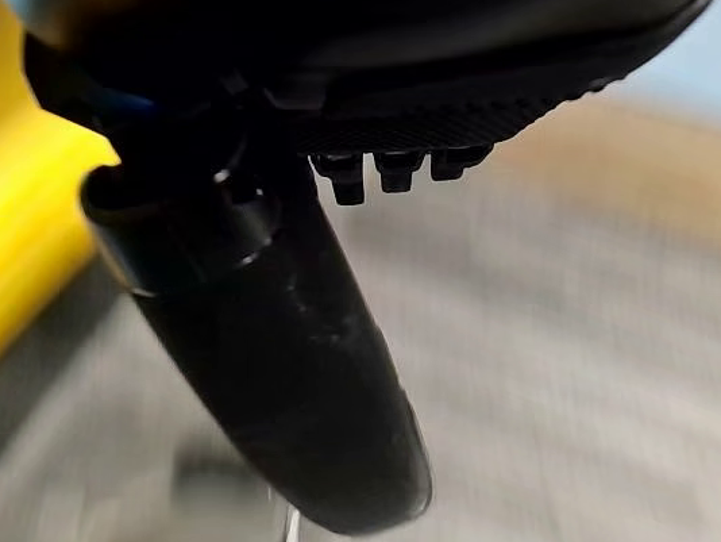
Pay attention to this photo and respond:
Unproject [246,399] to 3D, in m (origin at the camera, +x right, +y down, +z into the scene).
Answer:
(-0.024, 0.027, 0.083)

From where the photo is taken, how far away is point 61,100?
6.1 cm

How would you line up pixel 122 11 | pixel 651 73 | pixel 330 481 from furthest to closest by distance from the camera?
pixel 651 73, pixel 330 481, pixel 122 11

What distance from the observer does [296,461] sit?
0.091 metres

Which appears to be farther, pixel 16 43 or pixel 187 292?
pixel 16 43

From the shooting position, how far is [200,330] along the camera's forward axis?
0.076 m

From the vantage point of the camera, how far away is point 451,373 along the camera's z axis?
51.7cm

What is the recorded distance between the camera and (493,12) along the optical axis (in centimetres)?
5.0

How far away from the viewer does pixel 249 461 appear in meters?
0.092

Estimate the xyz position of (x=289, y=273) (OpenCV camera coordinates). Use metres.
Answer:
(-0.013, 0.000, 0.077)

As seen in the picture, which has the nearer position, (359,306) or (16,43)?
(359,306)

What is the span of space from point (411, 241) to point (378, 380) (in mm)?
510

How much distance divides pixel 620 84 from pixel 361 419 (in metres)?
0.491

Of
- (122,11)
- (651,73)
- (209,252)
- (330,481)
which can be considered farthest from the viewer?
(651,73)

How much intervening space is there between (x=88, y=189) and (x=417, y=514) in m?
0.117

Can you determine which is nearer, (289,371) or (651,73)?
(289,371)

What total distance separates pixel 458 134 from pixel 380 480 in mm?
85

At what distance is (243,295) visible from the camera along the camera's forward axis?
2.92 inches

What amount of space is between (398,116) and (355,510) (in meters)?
0.093

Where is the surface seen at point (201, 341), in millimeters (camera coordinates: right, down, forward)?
(-30, 13, 77)

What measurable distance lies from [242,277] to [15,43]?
54.9cm

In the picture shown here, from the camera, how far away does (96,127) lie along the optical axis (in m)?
0.066

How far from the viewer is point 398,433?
0.354 feet
